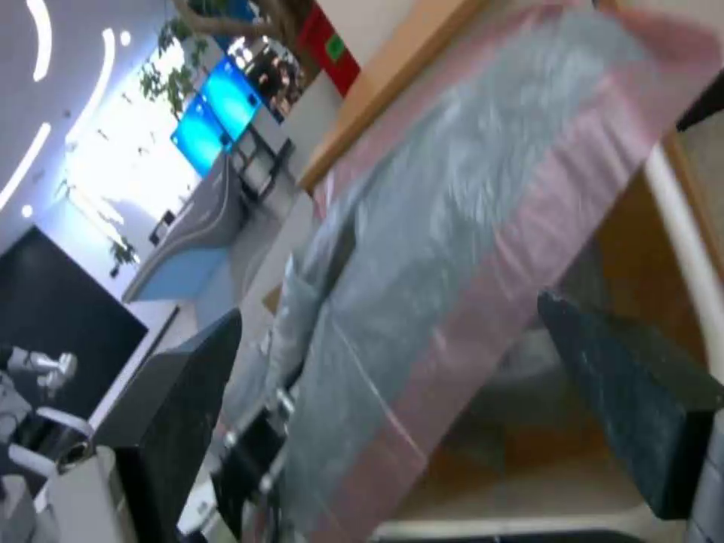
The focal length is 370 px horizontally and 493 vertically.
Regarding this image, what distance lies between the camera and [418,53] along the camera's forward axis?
0.389 m

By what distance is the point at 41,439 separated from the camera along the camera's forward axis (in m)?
2.279

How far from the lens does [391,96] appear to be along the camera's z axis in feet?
1.394

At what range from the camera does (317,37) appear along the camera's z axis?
0.951 m

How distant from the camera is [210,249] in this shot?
18.870 feet

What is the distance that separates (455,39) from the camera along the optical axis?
376 mm
